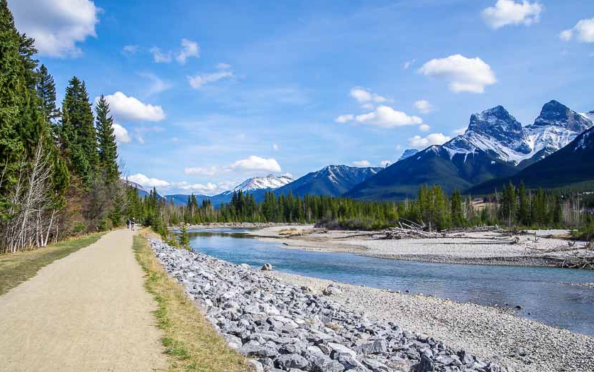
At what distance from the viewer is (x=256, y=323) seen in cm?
1056

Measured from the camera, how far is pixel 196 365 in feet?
22.0

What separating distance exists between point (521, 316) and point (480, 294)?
5231mm

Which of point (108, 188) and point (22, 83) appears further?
point (108, 188)

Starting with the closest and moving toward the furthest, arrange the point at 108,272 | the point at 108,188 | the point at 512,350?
1. the point at 512,350
2. the point at 108,272
3. the point at 108,188

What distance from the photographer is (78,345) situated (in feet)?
24.5

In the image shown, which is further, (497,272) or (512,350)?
(497,272)

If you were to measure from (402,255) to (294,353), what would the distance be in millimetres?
39507

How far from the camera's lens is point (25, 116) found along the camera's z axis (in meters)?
25.8

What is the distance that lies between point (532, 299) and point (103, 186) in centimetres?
4968

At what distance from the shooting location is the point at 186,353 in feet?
23.7

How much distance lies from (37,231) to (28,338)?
980 inches

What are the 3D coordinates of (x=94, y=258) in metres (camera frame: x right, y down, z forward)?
(-11.81, 4.21, 22.32)

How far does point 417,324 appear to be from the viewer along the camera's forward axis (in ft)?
53.8

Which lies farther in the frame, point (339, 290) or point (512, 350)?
point (339, 290)

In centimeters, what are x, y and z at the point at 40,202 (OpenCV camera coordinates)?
(-1957, 127, 2920)

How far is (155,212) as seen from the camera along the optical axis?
73533mm

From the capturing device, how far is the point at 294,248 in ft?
190

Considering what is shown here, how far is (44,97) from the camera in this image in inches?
1870

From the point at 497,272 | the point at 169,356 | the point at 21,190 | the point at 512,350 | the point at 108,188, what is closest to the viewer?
the point at 169,356

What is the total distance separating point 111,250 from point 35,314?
1826 centimetres

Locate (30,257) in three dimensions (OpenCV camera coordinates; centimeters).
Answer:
(-1559, 418, 2242)

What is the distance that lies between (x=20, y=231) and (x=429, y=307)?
86.7 feet
